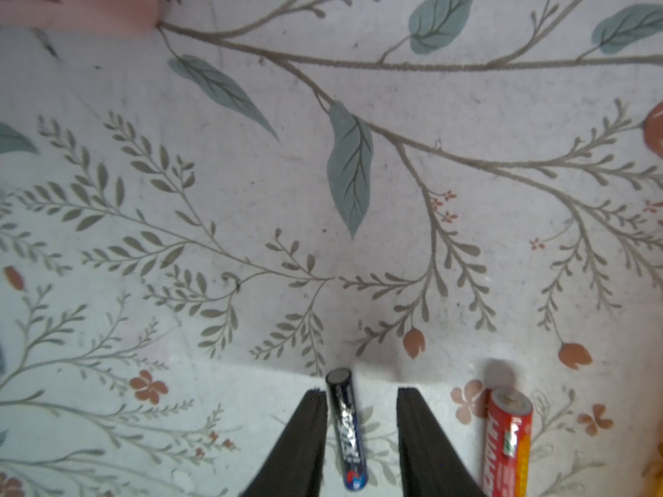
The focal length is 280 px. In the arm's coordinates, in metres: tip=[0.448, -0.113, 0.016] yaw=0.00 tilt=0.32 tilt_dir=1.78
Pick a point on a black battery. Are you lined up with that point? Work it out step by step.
Black battery: at (345, 430)
Going straight down, the gripper lands at: (372, 381)
Offset right in the picture ≈ -0.005 m
Offset up in the picture ≈ 0.006 m (measured parallel to the ground, though from here the point appears below the landing spot)
Picture right, in the arm's axes = (cos(yaw), sin(yaw)) = (cos(0.00), sin(0.00)) = (1.000, 0.000)
Picture up, in the arm's axes = (-sin(yaw), cos(yaw)) = (0.000, 1.000)
Move = offset right * picture right + offset up * picture up = -0.005 * (1.000, 0.000) + 0.006 * (0.000, 1.000) = (-0.005, 0.006) m
Goal = tip + move = (0.448, -0.113) + (-0.005, 0.006) = (0.443, -0.107) m
Distance to move = sqrt((-0.005)^2 + 0.006^2) = 0.008 m
Lined up (within 0.02 m)? 0.008 < 0.02, so yes
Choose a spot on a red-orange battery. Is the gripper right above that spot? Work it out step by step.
Red-orange battery: at (508, 442)
Going straight down, the gripper lands at: (372, 381)
Offset right in the picture ≈ 0.047 m
Offset up in the picture ≈ -0.013 m
Picture right, in the arm's axes = (cos(yaw), sin(yaw)) = (cos(0.00), sin(0.00)) = (1.000, 0.000)
Picture up, in the arm's axes = (-sin(yaw), cos(yaw)) = (0.000, 1.000)
Move = offset right * picture right + offset up * picture up = 0.047 * (1.000, 0.000) + (-0.013) * (0.000, 1.000) = (0.047, -0.013) m
Goal = tip + move = (0.448, -0.113) + (0.047, -0.013) = (0.495, -0.126) m
Distance to move = sqrt(0.047^2 + (-0.013)^2) = 0.049 m
Lined up (within 0.02 m)? 0.049 >= 0.02, so no
